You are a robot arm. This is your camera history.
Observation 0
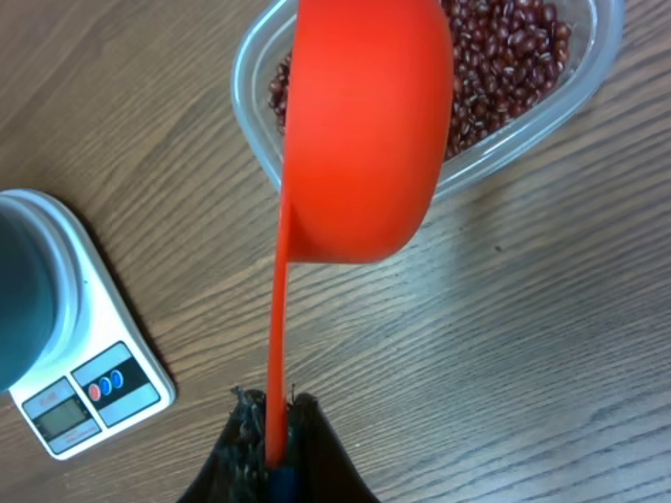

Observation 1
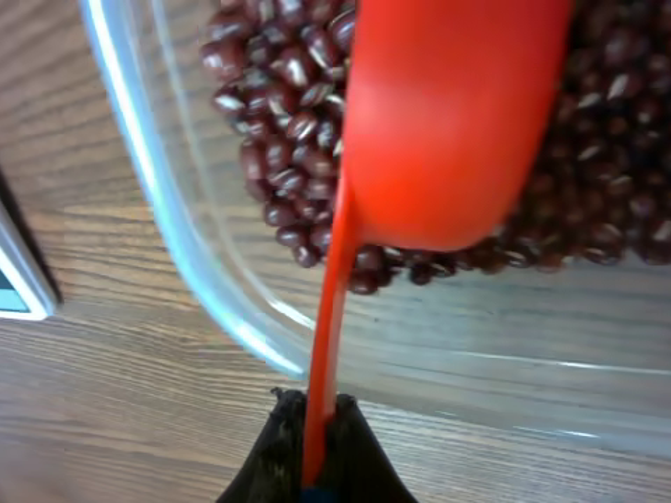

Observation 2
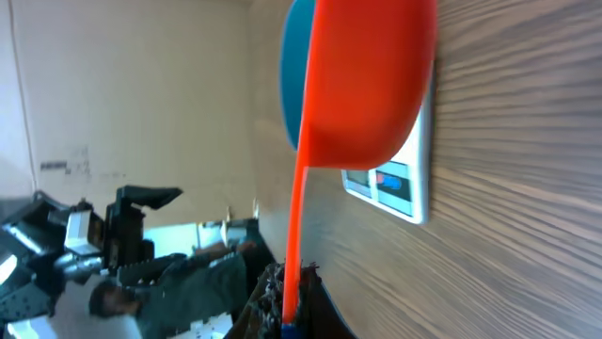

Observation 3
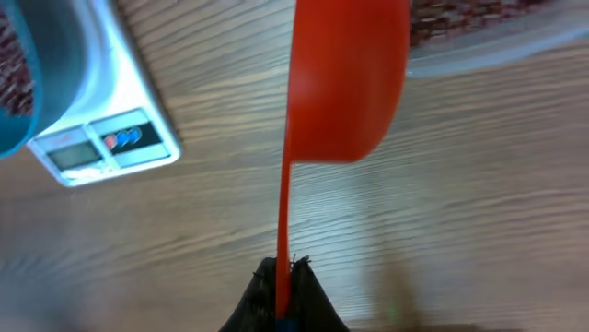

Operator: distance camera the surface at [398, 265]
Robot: about 13.4 inches
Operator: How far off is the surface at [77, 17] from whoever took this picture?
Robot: about 8.8 inches
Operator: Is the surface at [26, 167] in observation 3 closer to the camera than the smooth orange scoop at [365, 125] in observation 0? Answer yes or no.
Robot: no
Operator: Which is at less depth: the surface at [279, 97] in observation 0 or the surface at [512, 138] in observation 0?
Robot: the surface at [512, 138] in observation 0
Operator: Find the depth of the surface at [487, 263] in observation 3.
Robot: about 12.8 inches
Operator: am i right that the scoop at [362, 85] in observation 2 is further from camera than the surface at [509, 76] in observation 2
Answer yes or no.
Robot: no
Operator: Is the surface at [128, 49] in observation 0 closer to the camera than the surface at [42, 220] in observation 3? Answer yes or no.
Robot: yes
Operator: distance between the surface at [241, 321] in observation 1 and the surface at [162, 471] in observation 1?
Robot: about 10.6 inches
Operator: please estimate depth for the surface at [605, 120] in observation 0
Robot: about 9.9 inches
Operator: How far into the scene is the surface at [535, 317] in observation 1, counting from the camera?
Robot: about 6.1 inches
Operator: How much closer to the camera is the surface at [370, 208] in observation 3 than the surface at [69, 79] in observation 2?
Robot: 20.6 inches
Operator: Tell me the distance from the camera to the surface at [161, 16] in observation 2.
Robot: about 34.9 inches
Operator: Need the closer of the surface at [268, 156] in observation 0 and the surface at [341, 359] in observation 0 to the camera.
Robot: the surface at [268, 156] in observation 0
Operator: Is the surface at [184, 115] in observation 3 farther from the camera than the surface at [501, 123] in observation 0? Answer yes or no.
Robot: yes
